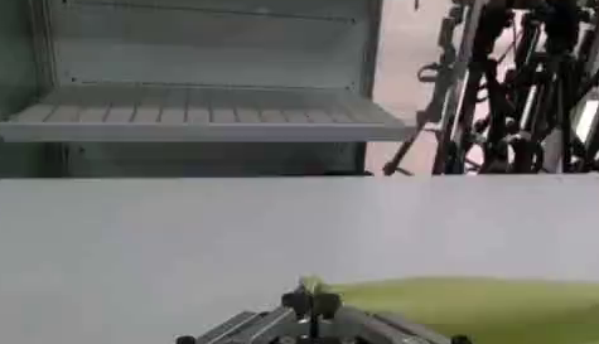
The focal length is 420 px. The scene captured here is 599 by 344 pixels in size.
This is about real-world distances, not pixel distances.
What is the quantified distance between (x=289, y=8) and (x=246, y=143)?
0.402 m

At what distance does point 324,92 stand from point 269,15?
0.878ft

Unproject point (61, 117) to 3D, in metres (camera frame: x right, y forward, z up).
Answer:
(-0.506, 0.870, 0.115)

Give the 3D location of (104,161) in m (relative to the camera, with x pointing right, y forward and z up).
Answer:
(-0.568, 1.190, 0.029)

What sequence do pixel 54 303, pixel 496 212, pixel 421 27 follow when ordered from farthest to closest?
1. pixel 421 27
2. pixel 496 212
3. pixel 54 303

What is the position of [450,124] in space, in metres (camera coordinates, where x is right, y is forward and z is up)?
(0.325, 0.915, 0.102)

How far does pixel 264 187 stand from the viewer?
18.58 inches

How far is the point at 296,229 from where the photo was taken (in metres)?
0.390

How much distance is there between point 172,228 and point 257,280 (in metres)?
0.106

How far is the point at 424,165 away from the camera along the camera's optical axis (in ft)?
4.684

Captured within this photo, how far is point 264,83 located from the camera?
1253 mm

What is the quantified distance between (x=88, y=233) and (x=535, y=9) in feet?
3.531

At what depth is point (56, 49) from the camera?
3.566 ft

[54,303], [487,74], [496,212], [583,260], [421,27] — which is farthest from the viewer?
[421,27]

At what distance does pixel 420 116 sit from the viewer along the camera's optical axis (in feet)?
4.524

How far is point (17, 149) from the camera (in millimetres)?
902

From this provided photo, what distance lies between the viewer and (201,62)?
118.8cm

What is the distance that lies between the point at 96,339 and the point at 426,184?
407 mm

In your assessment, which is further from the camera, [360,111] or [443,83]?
[443,83]

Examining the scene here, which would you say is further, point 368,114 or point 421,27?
point 421,27

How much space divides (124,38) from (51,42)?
0.183 metres

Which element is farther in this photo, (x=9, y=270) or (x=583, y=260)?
(x=583, y=260)

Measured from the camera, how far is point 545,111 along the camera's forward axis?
128.4cm
